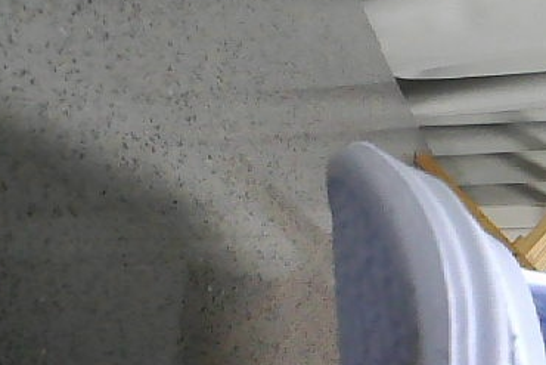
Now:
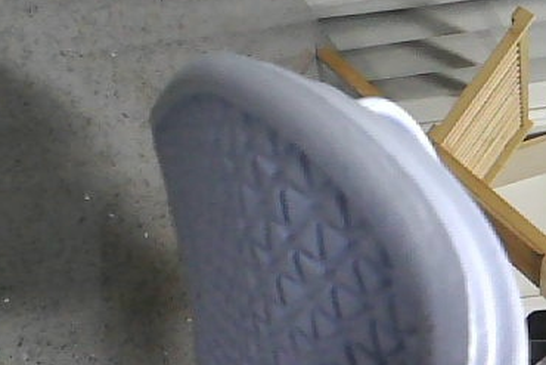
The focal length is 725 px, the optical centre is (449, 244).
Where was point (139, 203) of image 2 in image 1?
[252, 295]
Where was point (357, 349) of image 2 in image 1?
moved
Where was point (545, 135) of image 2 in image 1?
out of view
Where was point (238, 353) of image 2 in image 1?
out of view
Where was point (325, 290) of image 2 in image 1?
moved
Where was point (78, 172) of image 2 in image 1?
[208, 265]
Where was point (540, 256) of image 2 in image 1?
out of view
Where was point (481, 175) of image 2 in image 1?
out of view
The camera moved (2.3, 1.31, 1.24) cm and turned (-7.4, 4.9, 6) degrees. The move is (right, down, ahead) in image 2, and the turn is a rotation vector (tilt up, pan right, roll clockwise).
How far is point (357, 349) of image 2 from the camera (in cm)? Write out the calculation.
In image 1: it moved, so can't triangulate
Estimated depth ≈ 13.6 cm
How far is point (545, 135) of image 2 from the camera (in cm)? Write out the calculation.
In image 1: out of view, so can't triangulate
Estimated depth ≈ 153.6 cm
